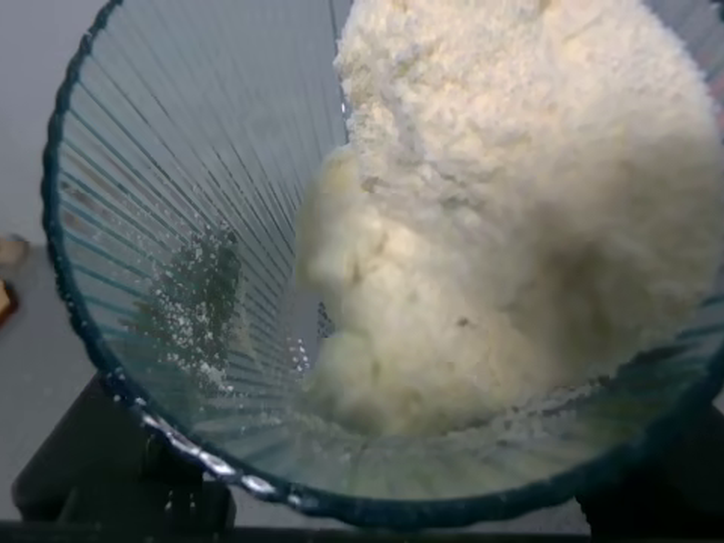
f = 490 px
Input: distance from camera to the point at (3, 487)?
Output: Around 574 millimetres.
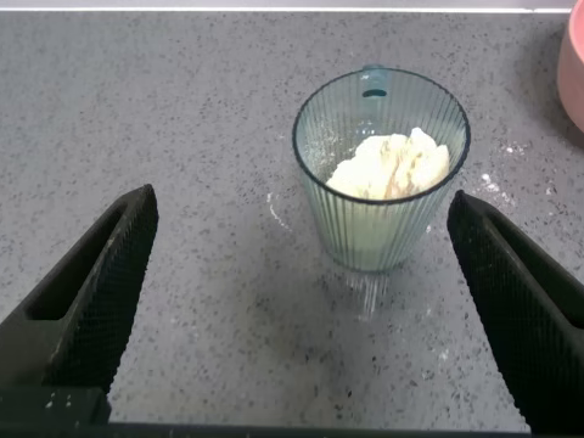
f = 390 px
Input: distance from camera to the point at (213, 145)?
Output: Around 345 millimetres.
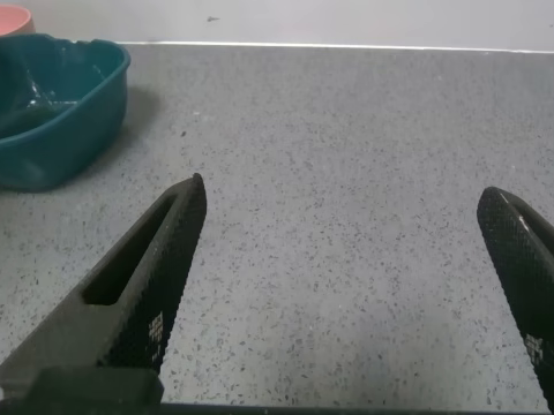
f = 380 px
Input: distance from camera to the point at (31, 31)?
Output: Around 531 millimetres.
